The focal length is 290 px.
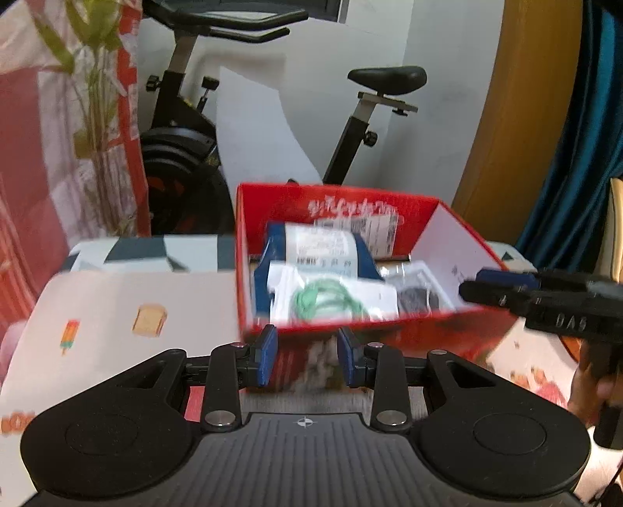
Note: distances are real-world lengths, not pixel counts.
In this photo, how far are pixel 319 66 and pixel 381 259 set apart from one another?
0.880 m

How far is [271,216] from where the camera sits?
1.248ft

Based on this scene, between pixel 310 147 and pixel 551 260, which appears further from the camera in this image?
pixel 310 147

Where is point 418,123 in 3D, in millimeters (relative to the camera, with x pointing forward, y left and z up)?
(906, -405, 495)

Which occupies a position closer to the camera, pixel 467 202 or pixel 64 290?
pixel 64 290

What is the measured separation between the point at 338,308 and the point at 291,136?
809mm

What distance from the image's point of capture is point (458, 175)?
0.732 metres

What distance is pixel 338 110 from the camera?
104.7 cm

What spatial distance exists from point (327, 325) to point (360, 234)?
230 mm

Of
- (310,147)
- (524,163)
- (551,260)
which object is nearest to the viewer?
(524,163)

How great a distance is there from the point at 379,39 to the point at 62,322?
4.220ft

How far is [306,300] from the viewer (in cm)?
30.9

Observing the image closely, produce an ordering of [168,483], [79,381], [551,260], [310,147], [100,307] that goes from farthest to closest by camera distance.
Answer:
1. [310,147]
2. [551,260]
3. [100,307]
4. [79,381]
5. [168,483]

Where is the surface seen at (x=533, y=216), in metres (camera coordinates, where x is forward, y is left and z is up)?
(0.759, -0.775, 0.154)

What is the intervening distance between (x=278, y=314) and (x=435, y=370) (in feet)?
0.733

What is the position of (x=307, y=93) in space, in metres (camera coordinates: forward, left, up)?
(0.986, -0.006, 0.648)

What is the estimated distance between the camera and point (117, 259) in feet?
1.283

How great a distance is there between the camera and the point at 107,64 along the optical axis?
37.9 centimetres

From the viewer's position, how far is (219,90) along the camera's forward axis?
0.696 meters

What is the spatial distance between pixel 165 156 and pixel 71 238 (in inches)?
18.57

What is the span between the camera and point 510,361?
0.331 metres

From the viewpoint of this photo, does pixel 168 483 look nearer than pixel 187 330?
Yes

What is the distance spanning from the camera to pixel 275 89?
37.42 inches
